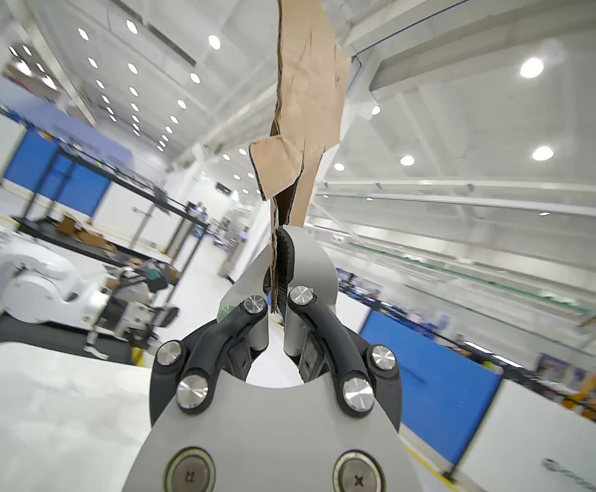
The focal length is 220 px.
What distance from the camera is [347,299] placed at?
3.365m

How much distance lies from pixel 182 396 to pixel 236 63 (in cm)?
448.9

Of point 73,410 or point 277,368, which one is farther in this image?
point 277,368

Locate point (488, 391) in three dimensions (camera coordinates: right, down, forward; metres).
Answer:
(1.906, 1.346, 1.855)

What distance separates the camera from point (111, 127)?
5437 mm

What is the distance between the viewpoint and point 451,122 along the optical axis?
2747 mm

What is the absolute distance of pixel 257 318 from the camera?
8.3 centimetres

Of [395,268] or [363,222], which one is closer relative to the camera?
[395,268]

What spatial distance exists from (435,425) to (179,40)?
6050 millimetres

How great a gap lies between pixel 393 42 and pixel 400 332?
340.8cm

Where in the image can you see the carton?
[308,92]

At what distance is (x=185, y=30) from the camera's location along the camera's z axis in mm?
3139

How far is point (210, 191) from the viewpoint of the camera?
5534 millimetres

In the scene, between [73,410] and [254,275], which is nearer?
[254,275]

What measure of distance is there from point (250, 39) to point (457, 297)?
5.573m

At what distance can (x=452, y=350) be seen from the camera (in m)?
2.179

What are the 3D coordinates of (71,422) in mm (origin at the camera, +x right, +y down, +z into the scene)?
(-365, 312, 367)

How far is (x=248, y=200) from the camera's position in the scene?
560.3 cm
